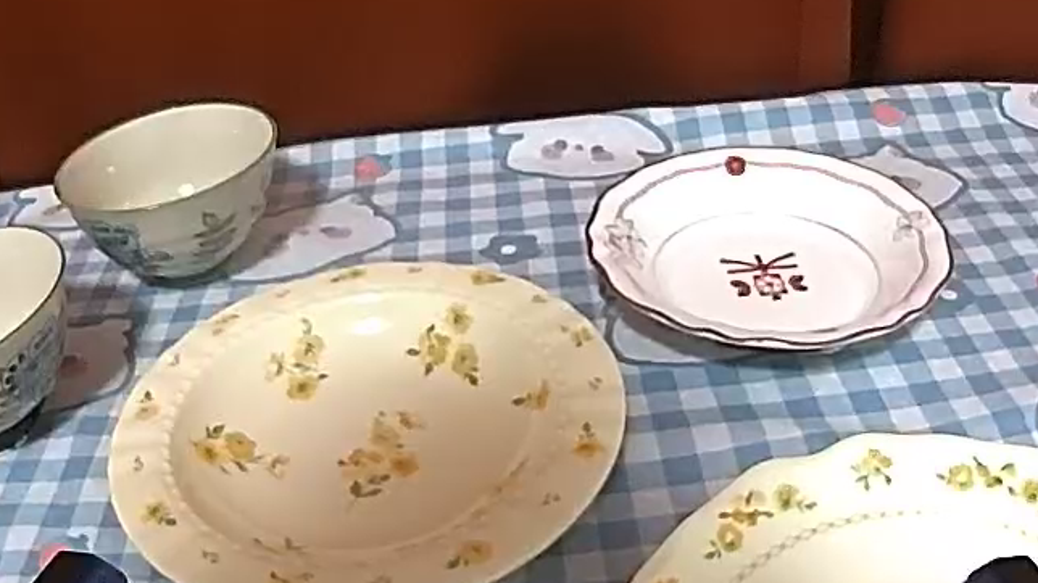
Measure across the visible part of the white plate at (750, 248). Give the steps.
Physical span ≈ 17.5 cm
Edges: (587, 233), (950, 263)
Span in the image = √((950 - 587)² + (263 - 233)²) = 364 px
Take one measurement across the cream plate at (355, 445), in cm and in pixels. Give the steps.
Physical span ≈ 20.0 cm
Edges: (116, 505), (621, 379)
Span in the image = √((621 - 116)² + (505 - 379)²) = 520 px
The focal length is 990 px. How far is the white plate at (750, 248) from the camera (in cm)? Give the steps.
Depth = focal length × physical span / span in the image = 990 × 17.5 / 364 = 47.6 cm
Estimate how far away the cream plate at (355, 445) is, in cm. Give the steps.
Depth = focal length × physical span / span in the image = 990 × 20.0 / 520 = 38.1 cm
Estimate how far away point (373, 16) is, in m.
0.596
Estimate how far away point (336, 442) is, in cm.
40.3
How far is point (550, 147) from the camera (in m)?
0.624
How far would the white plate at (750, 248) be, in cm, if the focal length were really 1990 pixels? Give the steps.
Depth = focal length × physical span / span in the image = 1990 × 17.5 / 364 = 95.7 cm
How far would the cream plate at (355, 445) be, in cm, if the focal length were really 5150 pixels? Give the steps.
Depth = focal length × physical span / span in the image = 5150 × 20.0 / 520 = 198.1 cm
